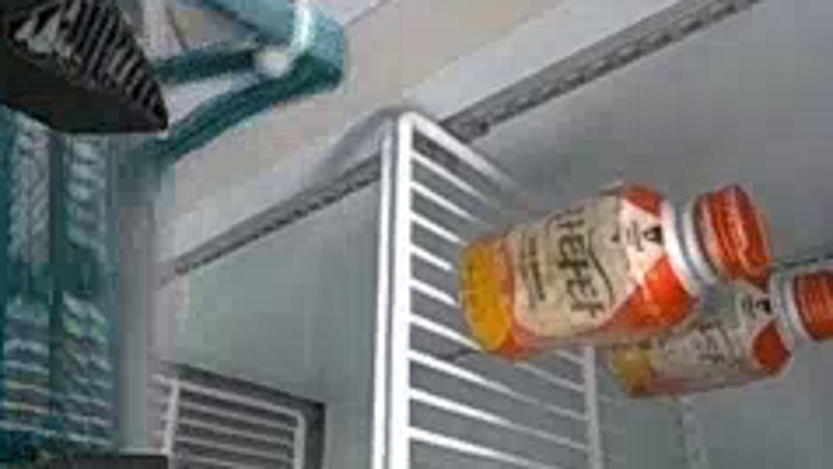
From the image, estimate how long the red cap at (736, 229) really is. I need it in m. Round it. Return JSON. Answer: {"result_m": 0.03}
